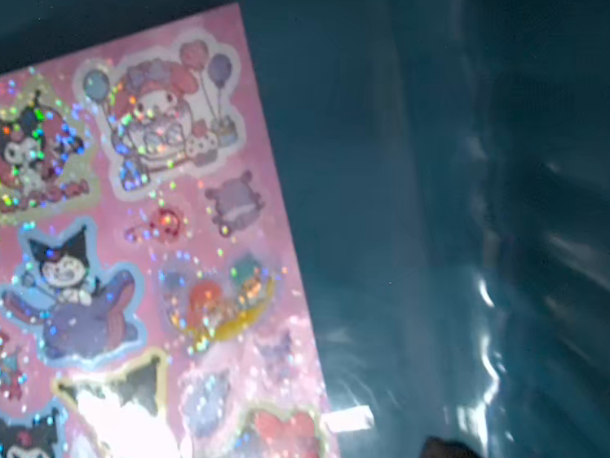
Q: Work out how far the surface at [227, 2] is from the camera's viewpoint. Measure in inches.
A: 3.9 inches
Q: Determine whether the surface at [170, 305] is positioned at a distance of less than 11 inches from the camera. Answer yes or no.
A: yes
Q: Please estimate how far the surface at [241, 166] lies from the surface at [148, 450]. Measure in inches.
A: 2.6 inches
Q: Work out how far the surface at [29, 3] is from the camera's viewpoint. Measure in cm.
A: 9.2 centimeters
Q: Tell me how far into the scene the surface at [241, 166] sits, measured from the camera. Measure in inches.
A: 4.3 inches
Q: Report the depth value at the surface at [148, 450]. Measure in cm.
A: 12.6 centimeters
